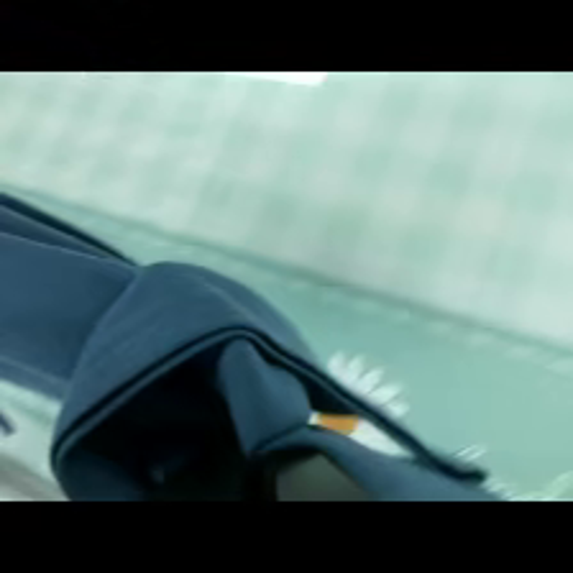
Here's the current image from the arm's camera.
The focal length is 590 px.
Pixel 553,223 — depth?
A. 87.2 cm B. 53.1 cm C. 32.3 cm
B.

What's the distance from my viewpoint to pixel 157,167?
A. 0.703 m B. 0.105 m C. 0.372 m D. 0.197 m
A.

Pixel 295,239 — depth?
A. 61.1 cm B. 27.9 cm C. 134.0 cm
A.

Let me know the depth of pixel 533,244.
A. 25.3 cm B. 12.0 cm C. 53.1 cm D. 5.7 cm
C.

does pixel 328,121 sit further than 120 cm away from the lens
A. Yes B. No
B.

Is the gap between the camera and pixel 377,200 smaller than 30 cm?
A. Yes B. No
B.

